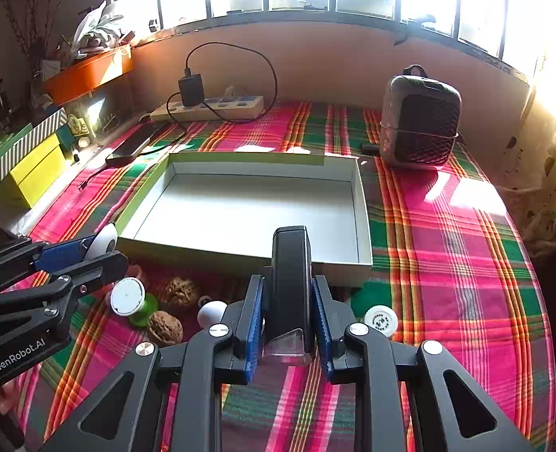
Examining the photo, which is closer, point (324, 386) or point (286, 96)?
point (324, 386)

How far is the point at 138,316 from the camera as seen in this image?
175 mm

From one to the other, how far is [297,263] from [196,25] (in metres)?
0.605

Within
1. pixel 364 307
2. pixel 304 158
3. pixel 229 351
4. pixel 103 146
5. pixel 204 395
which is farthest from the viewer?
pixel 103 146

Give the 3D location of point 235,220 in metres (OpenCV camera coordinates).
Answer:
(-0.045, -0.006, 0.255)

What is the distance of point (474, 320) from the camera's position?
158 millimetres

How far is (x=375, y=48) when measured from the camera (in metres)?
0.378

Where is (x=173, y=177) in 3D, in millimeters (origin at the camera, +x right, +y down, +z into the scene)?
(-144, -65, 311)

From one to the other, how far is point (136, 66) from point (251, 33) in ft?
1.100

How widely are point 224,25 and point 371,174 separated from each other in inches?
18.14

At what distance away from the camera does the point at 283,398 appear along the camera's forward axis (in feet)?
0.457

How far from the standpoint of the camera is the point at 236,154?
289 mm

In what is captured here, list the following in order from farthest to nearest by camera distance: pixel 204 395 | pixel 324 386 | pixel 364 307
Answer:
pixel 364 307, pixel 324 386, pixel 204 395

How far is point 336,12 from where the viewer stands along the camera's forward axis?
1.131 ft

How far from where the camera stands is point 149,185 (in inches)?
10.26

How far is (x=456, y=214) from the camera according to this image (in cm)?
25.0

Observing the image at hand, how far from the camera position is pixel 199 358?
0.065 m

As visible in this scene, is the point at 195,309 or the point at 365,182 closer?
the point at 195,309

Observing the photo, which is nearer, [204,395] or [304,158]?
[204,395]

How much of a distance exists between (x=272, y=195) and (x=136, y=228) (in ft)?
0.528

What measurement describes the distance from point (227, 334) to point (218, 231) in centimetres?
17.6

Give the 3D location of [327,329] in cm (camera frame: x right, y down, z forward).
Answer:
(1.7, 3.7, 8.1)

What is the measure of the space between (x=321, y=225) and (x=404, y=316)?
0.393 ft
